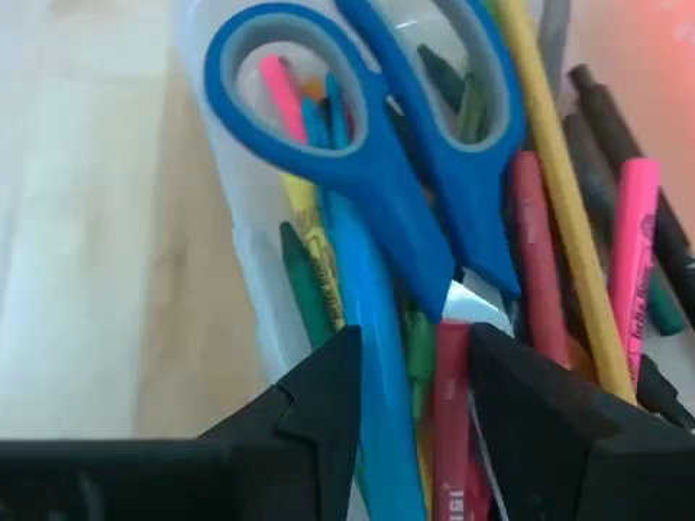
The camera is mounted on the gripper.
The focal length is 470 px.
Q1. On a mirror-reversed display of this view, which side of the blue pen located at (378, 371) would the red pen located at (536, 245) show up on, right or left?
A1. Left

Q2. Horizontally in the camera view, the space between the blue pen located at (378, 371) and the red pen located at (536, 245) lies on which side of the blue pen located at (378, 371), left or right?
A2. Right

Q3. If your eyes travel down the frame, which of the blue pen located at (378, 371) or the red pen located at (536, 245) is the final one they meet?
A3. The blue pen

